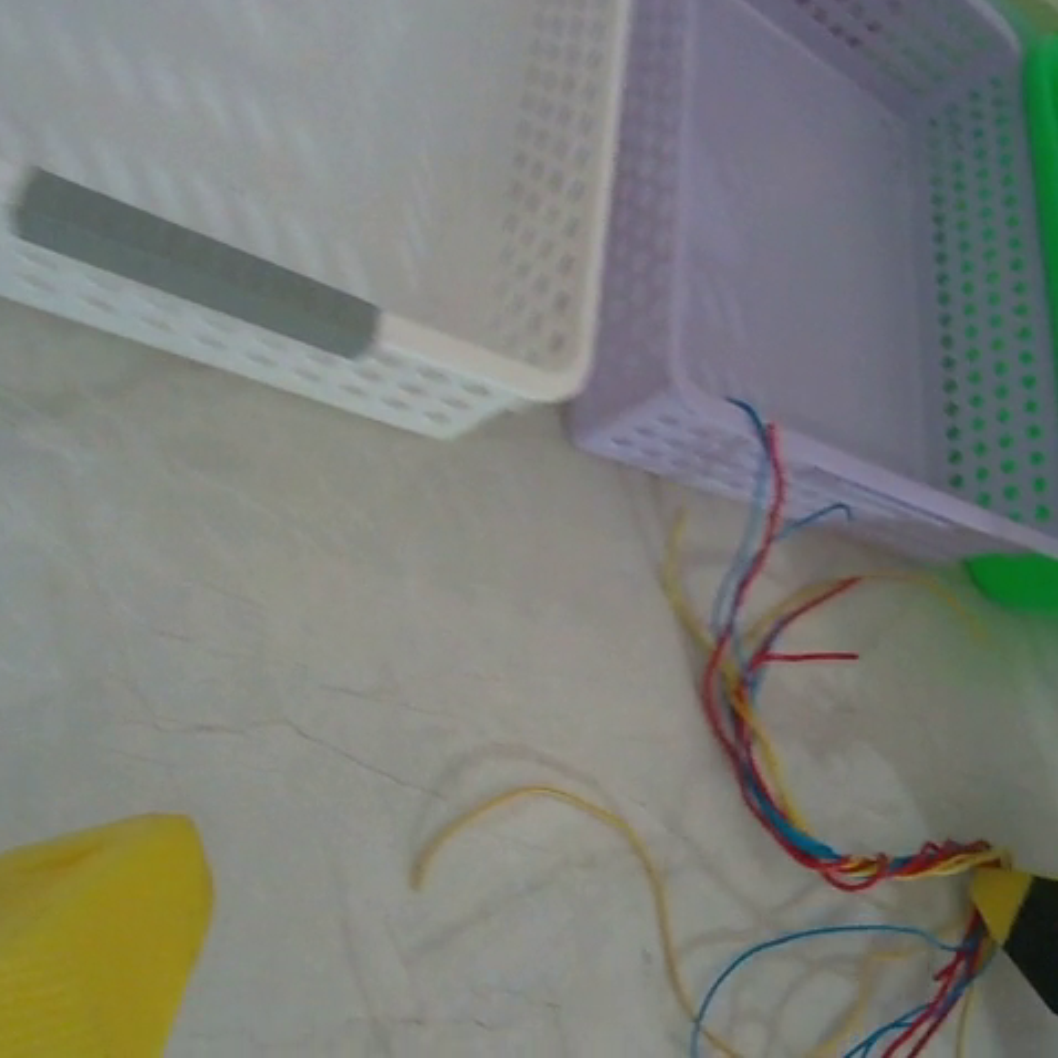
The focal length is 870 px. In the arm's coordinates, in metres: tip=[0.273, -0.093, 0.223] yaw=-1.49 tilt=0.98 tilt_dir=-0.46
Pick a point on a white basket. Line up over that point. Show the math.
White basket: at (408, 151)
Spot straight below the gripper: (205, 845)
Offset right in the image ≈ 0.033 m
Offset up in the image ≈ 0.254 m
Image right, in the arm's axes = (cos(yaw), sin(yaw)) = (cos(-1.49), sin(-1.49)) = (0.081, -0.997)
Image up, in the arm's axes = (-sin(yaw), cos(yaw)) = (0.997, 0.081)
Move = offset right × image right + offset up × image up = 0.033 × (0.081, -0.997) + 0.254 × (0.997, 0.081) = (0.256, -0.012) m
Target = tip + move = (0.273, -0.093) + (0.256, -0.012) = (0.529, -0.105) m
Distance to move = √(0.256² + (-0.012)²) = 0.256 m
Already lined up (within 0.02 m)? 0.256 ≥ 0.02, so no
